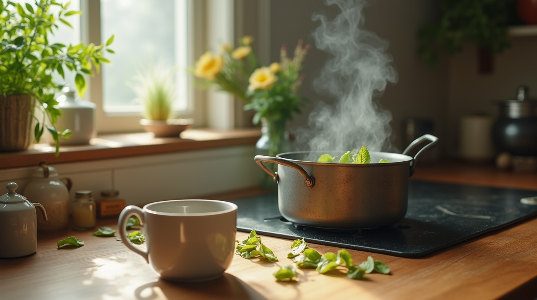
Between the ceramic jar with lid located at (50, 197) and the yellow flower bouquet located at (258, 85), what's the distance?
0.54 m.
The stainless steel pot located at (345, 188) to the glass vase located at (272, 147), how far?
0.52 m.
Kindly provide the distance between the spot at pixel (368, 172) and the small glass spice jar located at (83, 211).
0.47 m.
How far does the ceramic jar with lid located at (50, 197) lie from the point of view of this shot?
1.37 m.
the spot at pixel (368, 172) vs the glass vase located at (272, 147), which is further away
The glass vase located at (272, 147).
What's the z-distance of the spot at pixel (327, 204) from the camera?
1.28 m.
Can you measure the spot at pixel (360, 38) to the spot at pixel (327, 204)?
1.12 m.
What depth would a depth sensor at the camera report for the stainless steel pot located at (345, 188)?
1.27 m.
